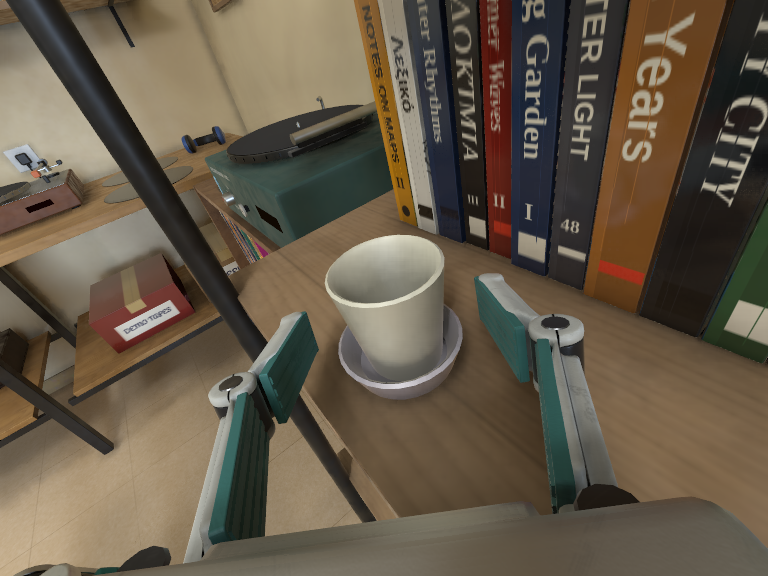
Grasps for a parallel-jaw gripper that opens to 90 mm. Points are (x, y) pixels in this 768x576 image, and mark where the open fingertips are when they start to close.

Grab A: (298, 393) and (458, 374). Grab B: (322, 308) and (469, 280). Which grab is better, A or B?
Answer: B

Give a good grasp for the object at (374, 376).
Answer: [[322, 334], [469, 295]]

